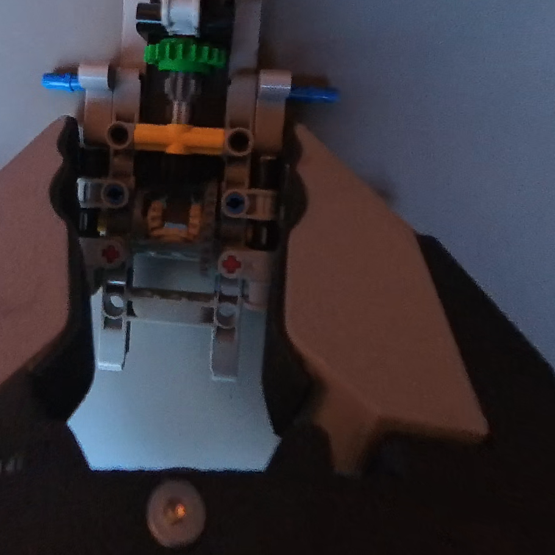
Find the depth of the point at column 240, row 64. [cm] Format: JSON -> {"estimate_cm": 13.3}
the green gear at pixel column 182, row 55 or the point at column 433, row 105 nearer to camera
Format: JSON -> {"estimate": "green gear at pixel column 182, row 55"}
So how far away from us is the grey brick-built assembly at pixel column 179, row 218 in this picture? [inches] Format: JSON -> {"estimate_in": 5.3}
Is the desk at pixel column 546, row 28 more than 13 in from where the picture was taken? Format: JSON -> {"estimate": false}
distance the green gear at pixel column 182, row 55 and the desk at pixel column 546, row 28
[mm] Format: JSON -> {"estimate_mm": 116}
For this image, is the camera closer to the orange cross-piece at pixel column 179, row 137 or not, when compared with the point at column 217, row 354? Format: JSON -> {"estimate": true}
